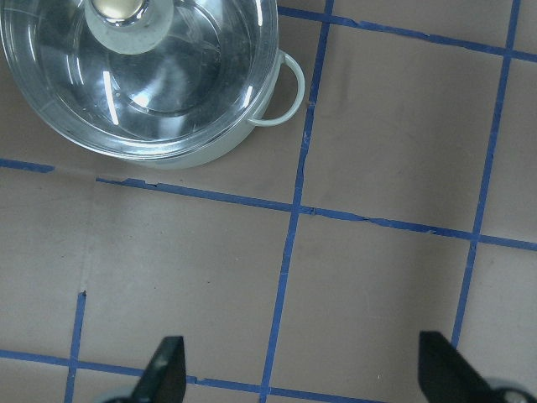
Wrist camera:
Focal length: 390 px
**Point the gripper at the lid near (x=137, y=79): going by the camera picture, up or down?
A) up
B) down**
A)

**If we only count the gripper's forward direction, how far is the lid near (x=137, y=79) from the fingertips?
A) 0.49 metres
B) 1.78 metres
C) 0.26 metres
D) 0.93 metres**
C)

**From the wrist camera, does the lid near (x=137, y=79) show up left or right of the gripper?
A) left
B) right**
A)

